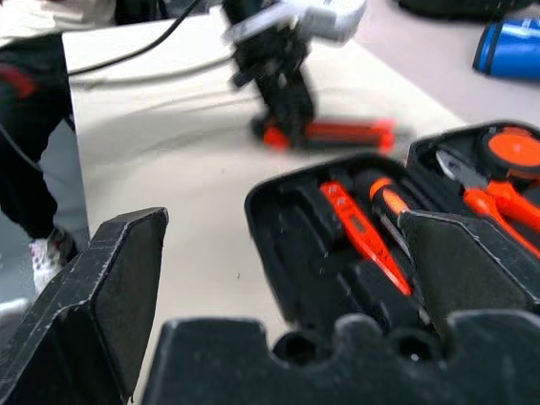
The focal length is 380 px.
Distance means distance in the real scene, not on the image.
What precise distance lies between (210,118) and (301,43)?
0.134 m

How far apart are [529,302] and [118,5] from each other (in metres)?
1.308

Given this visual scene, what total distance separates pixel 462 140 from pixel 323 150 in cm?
12.3

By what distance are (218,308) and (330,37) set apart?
22.2 cm

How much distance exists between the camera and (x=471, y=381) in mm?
46

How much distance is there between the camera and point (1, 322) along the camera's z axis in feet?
1.146

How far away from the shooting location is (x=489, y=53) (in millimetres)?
469

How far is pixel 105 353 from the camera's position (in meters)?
0.061

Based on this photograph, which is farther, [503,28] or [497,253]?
[503,28]

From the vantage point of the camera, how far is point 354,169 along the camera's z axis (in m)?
0.321

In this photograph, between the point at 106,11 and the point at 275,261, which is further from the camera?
the point at 106,11

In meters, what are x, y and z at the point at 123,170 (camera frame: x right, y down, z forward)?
(-0.134, -0.029, 0.345)

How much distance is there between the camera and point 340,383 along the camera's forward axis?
0.045 m

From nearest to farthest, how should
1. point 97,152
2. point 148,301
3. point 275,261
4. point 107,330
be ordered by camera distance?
1. point 107,330
2. point 148,301
3. point 275,261
4. point 97,152

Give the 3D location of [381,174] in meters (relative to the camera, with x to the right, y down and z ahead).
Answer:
(0.092, -0.023, 0.317)

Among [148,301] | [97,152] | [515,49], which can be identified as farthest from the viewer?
[515,49]

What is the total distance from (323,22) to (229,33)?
72mm

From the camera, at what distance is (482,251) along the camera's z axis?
0.228ft

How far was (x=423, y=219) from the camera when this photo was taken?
3.64 inches

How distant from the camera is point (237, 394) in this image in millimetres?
44

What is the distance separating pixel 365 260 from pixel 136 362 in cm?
20.1

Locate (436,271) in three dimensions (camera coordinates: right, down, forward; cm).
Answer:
(3.8, 1.6, 8.7)

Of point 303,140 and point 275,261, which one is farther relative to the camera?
point 303,140
